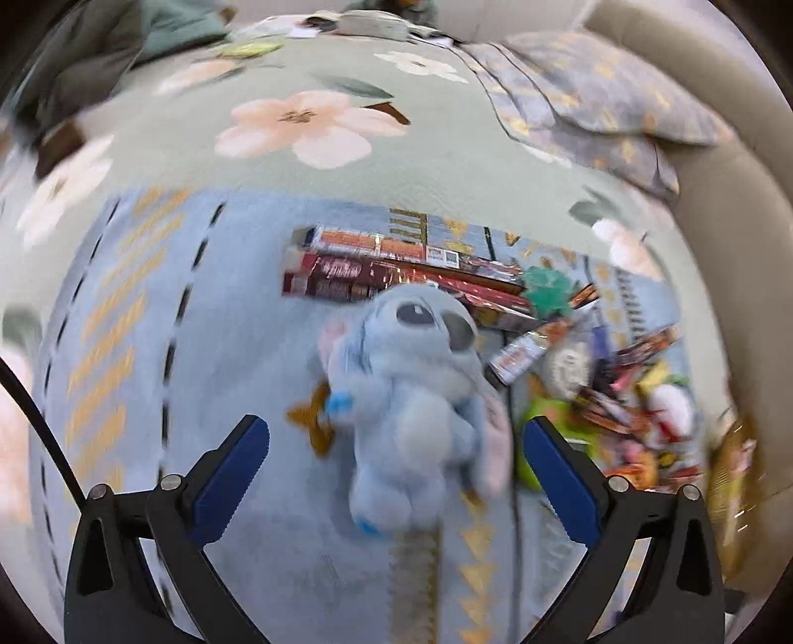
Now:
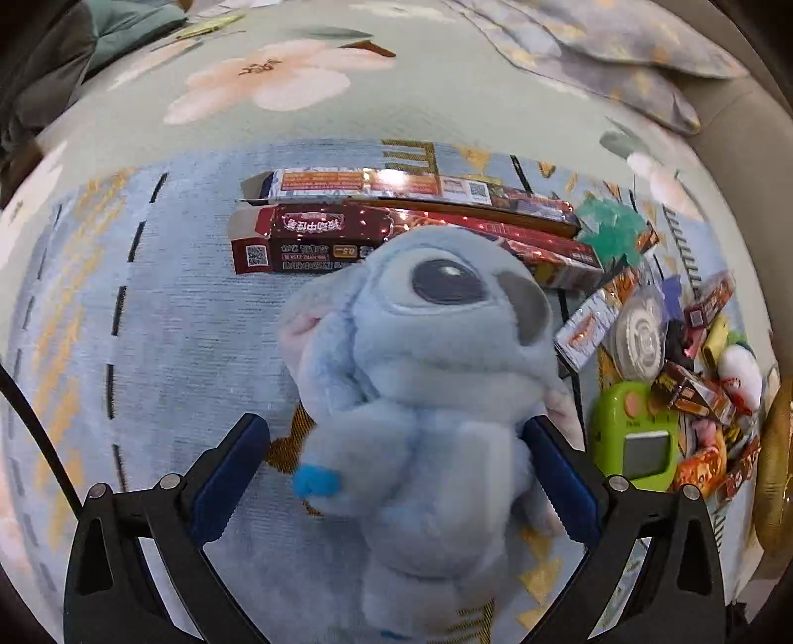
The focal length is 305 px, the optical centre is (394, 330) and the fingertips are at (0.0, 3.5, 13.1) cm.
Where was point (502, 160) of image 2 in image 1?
[476, 231]
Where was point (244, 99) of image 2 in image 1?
[285, 148]
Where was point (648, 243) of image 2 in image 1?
[586, 300]
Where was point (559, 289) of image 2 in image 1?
[503, 329]
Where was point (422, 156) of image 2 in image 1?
[417, 224]
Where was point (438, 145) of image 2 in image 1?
[430, 217]
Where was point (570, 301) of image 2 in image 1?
[510, 339]
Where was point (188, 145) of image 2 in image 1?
[238, 180]
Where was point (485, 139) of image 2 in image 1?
[468, 210]
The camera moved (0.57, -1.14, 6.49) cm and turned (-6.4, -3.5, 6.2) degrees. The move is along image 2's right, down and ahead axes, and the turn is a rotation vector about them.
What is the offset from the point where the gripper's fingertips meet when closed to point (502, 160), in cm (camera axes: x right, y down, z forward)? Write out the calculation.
Match in image 1: (476, 231)
Lens distortion: too large to triangulate
Estimated depth ≈ 16.3 cm
Right of the camera ≈ 6.8 cm
Down from the camera ≈ -10.7 cm
From the fingertips = (right, down, depth) - fingertips = (6.8, -10.7, 16.3) - (0.0, 3.5, 13.1) = (6.8, -14.2, 3.2) cm
Between the fingers? no
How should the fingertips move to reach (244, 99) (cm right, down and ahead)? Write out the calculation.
Match in image 1: (285, 148)
Lens distortion: too large to triangulate
Estimated depth ≈ 16.1 cm
Right of the camera ≈ -11.4 cm
Down from the camera ≈ -17.6 cm
From the fingertips = (right, down, depth) - fingertips = (-11.4, -17.6, 16.1) - (0.0, 3.5, 13.1) = (-11.4, -21.1, 3.0) cm
Between the fingers? no
